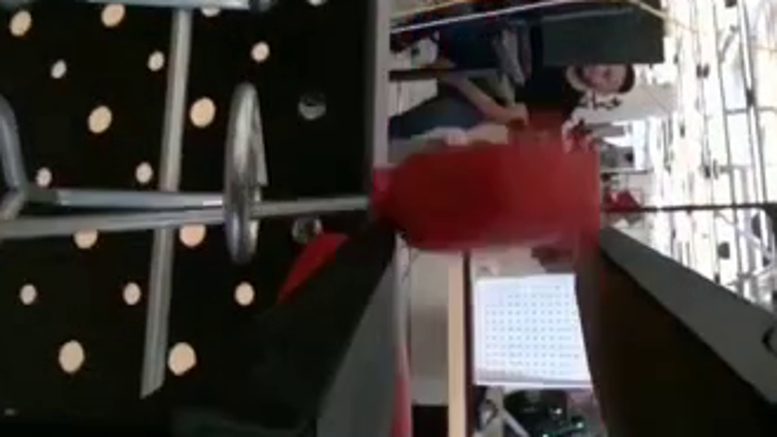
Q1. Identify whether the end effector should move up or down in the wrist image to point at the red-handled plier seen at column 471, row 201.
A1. up

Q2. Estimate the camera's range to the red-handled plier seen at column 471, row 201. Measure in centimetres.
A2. 9.9

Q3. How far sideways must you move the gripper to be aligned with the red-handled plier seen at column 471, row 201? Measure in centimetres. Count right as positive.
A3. -0.4

